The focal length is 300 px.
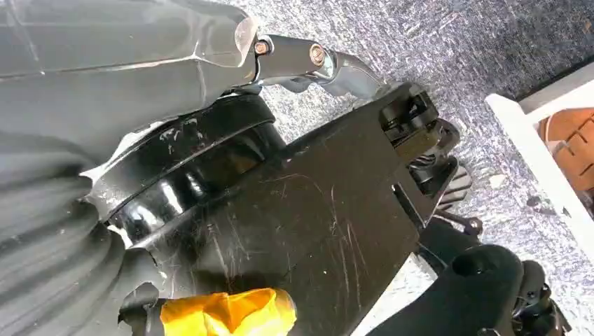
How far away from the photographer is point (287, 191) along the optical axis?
0.499 ft

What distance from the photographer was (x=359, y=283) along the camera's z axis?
0.514 ft

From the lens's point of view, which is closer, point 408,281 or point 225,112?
point 225,112

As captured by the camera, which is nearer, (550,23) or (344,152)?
(344,152)

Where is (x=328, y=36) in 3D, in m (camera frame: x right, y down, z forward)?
(0.041, -0.231, 0.507)

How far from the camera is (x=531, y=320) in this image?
8.73 inches

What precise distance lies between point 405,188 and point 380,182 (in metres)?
0.022

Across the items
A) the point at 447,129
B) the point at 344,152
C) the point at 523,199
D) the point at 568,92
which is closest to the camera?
the point at 344,152

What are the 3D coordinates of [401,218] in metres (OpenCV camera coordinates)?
(0.059, 0.028, 0.185)

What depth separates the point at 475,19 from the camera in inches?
16.78

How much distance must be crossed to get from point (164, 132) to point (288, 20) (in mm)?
458

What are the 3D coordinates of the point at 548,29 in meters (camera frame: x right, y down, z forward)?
(0.328, -0.194, 0.403)

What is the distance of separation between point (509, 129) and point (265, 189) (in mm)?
439

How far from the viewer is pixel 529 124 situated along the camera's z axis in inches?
14.93

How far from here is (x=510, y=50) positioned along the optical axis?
425mm

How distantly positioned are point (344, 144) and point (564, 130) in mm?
423

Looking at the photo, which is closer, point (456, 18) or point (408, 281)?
point (456, 18)

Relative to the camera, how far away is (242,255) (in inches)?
5.35

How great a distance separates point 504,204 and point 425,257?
26.9 cm

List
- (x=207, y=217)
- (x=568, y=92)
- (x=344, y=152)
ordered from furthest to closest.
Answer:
(x=568, y=92) → (x=344, y=152) → (x=207, y=217)

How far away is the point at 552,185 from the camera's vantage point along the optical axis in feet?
1.340

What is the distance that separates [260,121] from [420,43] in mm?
398

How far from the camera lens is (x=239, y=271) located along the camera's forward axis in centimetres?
13.4
